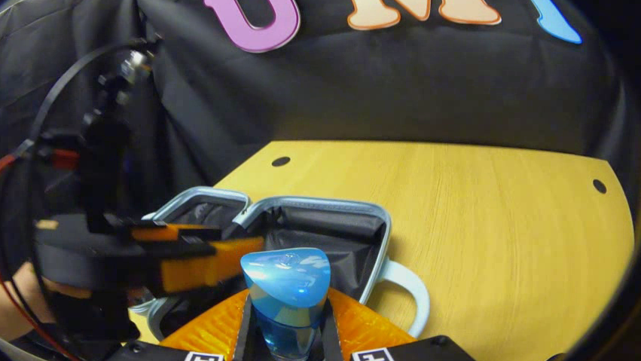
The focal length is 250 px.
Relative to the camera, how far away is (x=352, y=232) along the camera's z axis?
1.125 ft

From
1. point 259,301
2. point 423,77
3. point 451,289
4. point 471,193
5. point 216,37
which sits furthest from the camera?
point 216,37

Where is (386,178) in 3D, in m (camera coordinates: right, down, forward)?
(0.141, -0.004, 0.500)

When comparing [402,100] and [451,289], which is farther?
[402,100]

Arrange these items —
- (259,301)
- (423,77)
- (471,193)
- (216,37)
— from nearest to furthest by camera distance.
1. (259,301)
2. (471,193)
3. (423,77)
4. (216,37)

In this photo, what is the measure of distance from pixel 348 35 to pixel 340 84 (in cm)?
15.4

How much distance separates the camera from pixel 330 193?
0.499 metres

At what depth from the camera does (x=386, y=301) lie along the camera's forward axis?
0.873ft

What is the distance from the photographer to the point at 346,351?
0.073 meters

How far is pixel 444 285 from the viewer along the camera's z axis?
26.7 centimetres

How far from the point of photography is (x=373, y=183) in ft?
1.631

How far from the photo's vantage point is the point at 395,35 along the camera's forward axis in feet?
1.498

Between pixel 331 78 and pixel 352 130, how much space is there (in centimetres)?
17.6

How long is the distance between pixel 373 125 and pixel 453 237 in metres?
0.405

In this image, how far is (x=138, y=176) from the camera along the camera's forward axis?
0.734 metres

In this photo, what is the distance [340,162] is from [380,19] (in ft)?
1.382

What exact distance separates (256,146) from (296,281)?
762mm

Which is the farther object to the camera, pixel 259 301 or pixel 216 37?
pixel 216 37

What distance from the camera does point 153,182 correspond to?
2.530ft

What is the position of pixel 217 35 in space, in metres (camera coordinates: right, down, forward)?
(-0.292, -0.510, 0.562)

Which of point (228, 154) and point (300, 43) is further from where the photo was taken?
point (228, 154)

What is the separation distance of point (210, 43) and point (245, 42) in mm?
139

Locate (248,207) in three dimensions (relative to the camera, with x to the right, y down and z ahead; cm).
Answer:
(-11.6, 5.0, 37.7)
